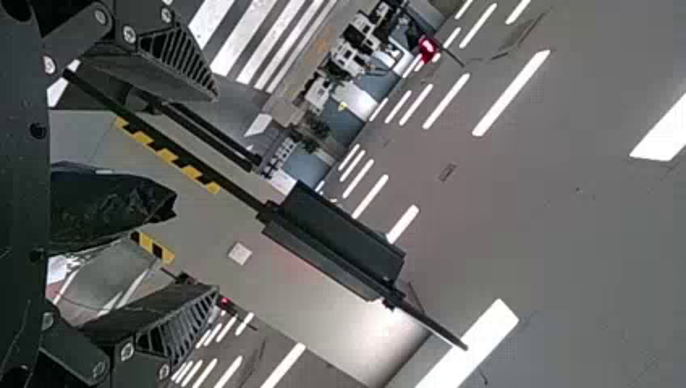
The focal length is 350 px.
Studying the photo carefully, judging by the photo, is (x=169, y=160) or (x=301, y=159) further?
(x=301, y=159)

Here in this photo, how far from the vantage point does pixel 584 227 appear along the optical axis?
6.665 ft

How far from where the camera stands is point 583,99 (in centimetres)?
283.2

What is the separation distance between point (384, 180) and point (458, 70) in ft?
8.71

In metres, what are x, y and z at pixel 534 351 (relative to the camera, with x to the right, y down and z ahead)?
(0.989, 0.829, 1.802)

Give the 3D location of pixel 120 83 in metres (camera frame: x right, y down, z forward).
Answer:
(-1.281, -0.626, 1.992)

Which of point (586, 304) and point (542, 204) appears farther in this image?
point (542, 204)

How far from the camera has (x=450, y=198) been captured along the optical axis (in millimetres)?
3755

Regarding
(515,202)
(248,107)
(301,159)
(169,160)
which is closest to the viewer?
(169,160)

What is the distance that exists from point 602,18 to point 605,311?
3130 millimetres

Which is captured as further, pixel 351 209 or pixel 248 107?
pixel 351 209

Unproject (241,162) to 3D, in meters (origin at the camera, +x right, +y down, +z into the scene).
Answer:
(-0.695, -0.203, 2.386)

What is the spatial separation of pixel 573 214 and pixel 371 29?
7.57m

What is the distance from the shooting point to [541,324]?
6.119 feet

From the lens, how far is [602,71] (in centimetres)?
283.3

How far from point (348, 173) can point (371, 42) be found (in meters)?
3.59

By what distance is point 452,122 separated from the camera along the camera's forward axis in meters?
5.31

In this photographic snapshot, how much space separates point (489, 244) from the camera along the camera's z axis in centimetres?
269.0

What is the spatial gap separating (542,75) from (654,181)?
2259mm

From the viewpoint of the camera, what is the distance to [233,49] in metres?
3.19

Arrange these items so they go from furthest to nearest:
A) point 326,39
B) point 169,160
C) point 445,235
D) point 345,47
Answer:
point 345,47, point 326,39, point 445,235, point 169,160

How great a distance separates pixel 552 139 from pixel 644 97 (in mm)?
653

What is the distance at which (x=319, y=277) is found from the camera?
8.019 ft
